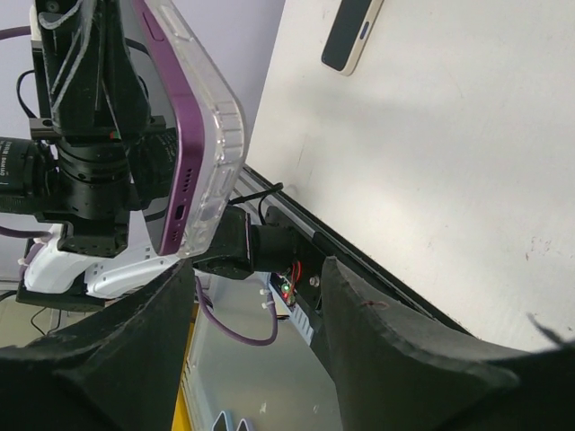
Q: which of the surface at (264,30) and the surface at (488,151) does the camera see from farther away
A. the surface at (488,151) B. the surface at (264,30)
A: B.
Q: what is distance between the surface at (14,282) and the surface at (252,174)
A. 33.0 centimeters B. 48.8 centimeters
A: B.
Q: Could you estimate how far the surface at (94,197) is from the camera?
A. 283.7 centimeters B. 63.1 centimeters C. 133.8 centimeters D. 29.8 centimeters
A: D.
